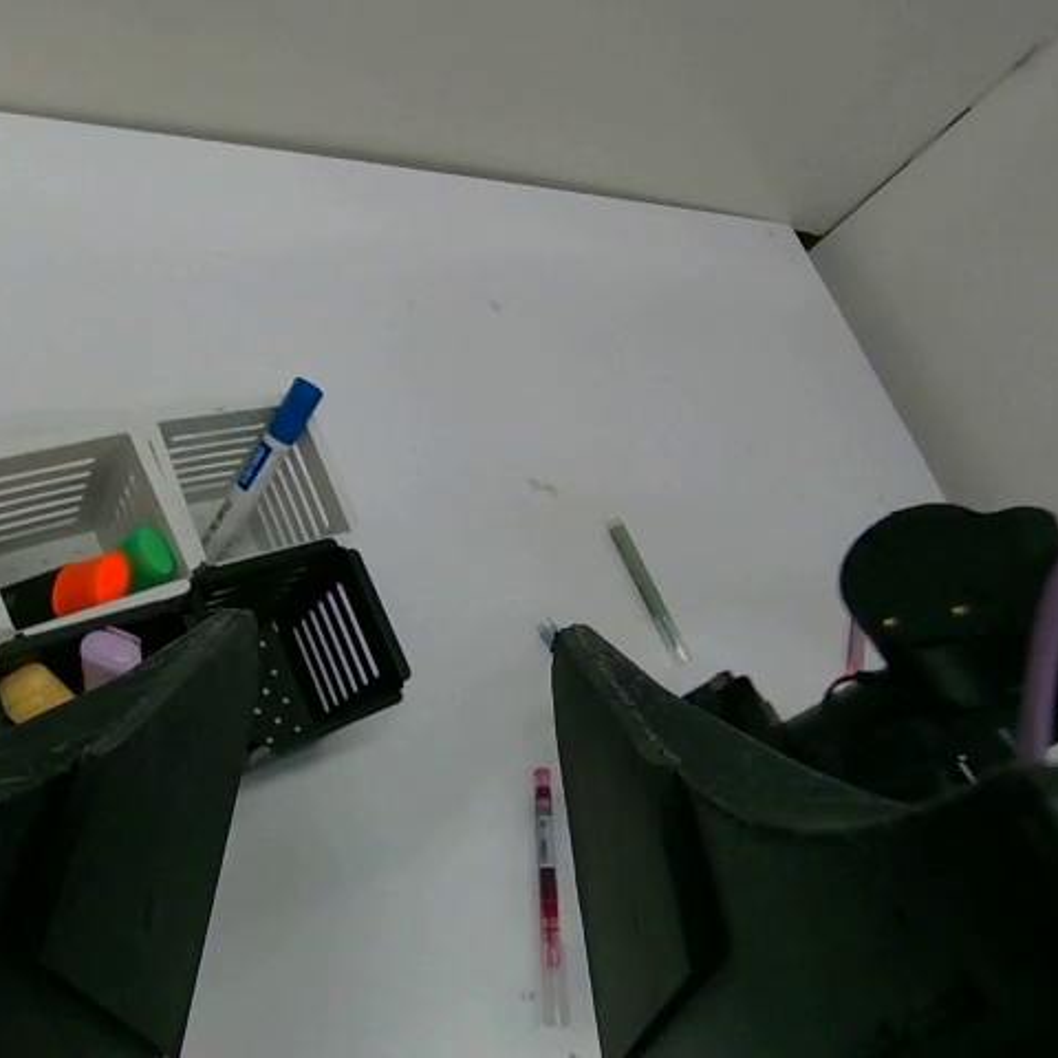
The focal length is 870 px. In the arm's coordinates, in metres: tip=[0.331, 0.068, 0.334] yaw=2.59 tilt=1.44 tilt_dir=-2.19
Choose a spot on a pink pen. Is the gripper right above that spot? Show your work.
Pink pen: pixel (554, 979)
Spot straight below the gripper: (107, 889)
Gap right in the picture ≈ 0.248 m
Gap up in the picture ≈ -0.027 m
Picture right, in the arm's axes = (cos(yaw), sin(yaw)) = (cos(2.59), sin(2.59)) = (-0.852, 0.524)
Picture up, in the arm's axes = (-sin(yaw), cos(yaw)) = (-0.524, -0.852)
Move = gap right × picture right + gap up × picture up = 0.248 × (-0.852, 0.524) + (-0.027) × (-0.524, -0.852) = (-0.197, 0.153) m
New position = tip + move = (0.331, 0.068) + (-0.197, 0.153) = (0.134, 0.221) m
Length of the move = √((-0.197)² + 0.153²) = 0.249 m
Lined up (within 0.02 m)? 0.249 ≥ 0.02, so no
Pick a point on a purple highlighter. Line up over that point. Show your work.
Purple highlighter: pixel (109, 651)
Spot straight below the gripper: (107, 889)
Gap right in the picture ≈ -0.030 m
Gap up in the picture ≈ 0.070 m
Picture right, in the arm's axes = (cos(yaw), sin(yaw)) = (cos(2.59), sin(2.59)) = (-0.852, 0.524)
Picture up, in the arm's axes = (-sin(yaw), cos(yaw)) = (-0.524, -0.852)
Move = gap right × picture right + gap up × picture up = -0.030 × (-0.852, 0.524) + 0.070 × (-0.524, -0.852) = (-0.011, -0.075) m
New position = tip + move = (0.331, 0.068) + (-0.011, -0.075) = (0.320, -0.007) m
Length of the move = √((-0.011)² + (-0.075)²) = 0.076 m
Already lined up (within 0.02 m)? 0.076 ≥ 0.02, so no
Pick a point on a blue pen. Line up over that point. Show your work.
Blue pen: pixel (285, 430)
Spot straight below the gripper: (107, 889)
Gap right in the picture ≈ 0.029 m
Gap up in the picture ≈ 0.202 m
Picture right, in the arm's axes = (cos(yaw), sin(yaw)) = (cos(2.59), sin(2.59)) = (-0.852, 0.524)
Picture up, in the arm's axes = (-sin(yaw), cos(yaw)) = (-0.524, -0.852)
Move = gap right × picture right + gap up × picture up = 0.029 × (-0.852, 0.524) + 0.202 × (-0.524, -0.852) = (-0.131, -0.157) m
New position = tip + move = (0.331, 0.068) + (-0.131, -0.157) = (0.200, -0.089) m
Length of the move = √((-0.131)² + (-0.157)²) = 0.204 m
Already lined up (within 0.02 m)? 0.204 ≥ 0.02, so no
